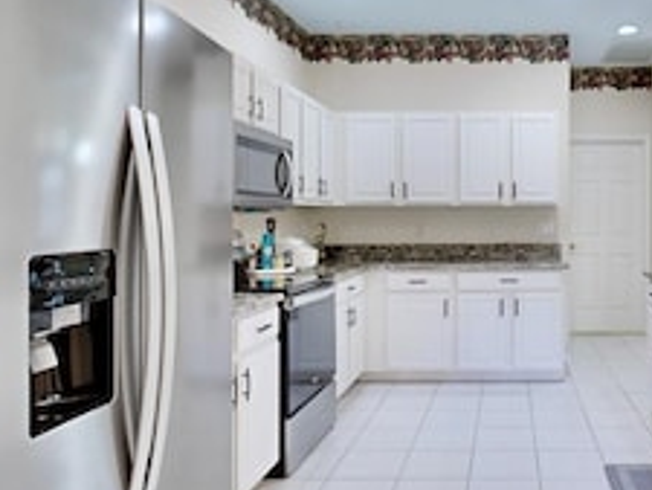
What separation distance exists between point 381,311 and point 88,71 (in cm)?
382

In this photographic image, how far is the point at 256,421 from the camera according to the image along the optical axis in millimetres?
3121

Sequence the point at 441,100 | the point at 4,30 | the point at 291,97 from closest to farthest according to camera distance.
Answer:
the point at 4,30 < the point at 291,97 < the point at 441,100

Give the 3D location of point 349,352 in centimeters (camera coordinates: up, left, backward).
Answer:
(-73, -24, -469)

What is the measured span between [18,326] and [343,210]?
4.55 meters

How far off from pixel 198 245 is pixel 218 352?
0.36 metres

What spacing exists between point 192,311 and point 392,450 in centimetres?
207

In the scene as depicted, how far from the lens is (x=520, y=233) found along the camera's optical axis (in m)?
5.52

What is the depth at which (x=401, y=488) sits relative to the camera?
3.15 m

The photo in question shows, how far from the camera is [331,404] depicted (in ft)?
13.4

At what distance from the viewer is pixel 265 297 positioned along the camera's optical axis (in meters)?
3.28

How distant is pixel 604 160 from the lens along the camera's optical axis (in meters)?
6.21

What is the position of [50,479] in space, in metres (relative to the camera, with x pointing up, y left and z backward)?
(-0.44, 0.48, -1.47)

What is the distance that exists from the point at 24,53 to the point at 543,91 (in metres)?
4.65

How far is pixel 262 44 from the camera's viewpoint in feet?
15.8

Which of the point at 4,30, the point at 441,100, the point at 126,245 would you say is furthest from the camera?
the point at 441,100

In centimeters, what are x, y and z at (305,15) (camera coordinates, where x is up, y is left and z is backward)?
(174, 7, -512)

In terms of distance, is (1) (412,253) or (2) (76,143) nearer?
(2) (76,143)

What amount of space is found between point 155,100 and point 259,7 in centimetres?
320

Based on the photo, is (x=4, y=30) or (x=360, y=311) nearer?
(x=4, y=30)

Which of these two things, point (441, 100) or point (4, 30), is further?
point (441, 100)

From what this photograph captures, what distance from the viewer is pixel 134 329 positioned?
65.0 inches

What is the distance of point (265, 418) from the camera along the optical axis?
322 cm
